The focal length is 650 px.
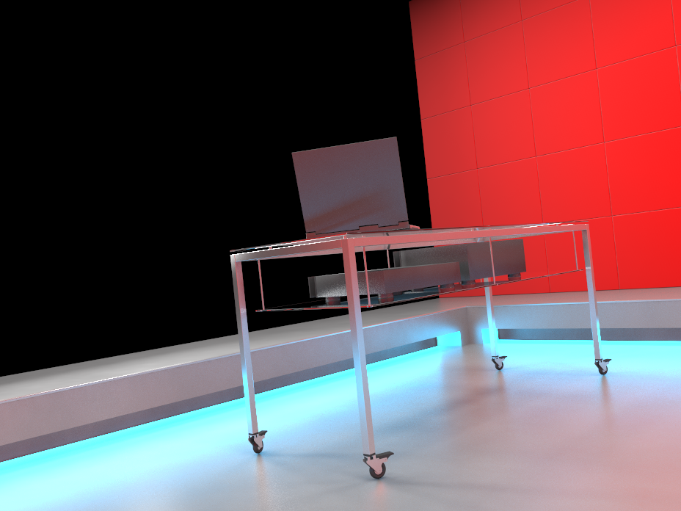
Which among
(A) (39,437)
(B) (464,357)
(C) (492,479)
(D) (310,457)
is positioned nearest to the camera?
(C) (492,479)

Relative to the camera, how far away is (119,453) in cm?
237

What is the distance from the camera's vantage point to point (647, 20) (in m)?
4.18

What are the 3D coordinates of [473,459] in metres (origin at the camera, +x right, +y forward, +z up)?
(0.39, 1.89, -0.59)

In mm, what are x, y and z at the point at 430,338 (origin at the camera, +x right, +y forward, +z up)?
(600, 4342, -556)

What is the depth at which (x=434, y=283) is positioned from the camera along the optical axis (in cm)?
232

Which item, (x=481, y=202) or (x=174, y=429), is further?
(x=481, y=202)

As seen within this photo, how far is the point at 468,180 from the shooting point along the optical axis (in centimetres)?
518

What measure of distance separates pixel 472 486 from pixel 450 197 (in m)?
3.83

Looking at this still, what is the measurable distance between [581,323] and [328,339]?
1.51 metres

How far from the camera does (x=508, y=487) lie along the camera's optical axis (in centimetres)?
165

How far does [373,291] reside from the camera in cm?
216

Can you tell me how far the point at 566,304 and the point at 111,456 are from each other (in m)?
2.66

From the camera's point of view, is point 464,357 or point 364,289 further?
point 464,357

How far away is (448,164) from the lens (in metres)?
5.31

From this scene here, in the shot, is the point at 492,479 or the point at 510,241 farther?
the point at 510,241

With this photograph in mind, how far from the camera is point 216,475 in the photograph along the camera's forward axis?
6.53 ft

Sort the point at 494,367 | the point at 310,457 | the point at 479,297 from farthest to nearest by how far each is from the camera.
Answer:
the point at 479,297
the point at 494,367
the point at 310,457

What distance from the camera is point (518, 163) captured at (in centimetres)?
487

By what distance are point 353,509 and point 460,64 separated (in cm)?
427

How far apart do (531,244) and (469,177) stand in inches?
29.4

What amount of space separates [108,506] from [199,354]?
1.32m

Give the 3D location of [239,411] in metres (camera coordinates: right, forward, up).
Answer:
(-0.45, 2.90, -0.70)
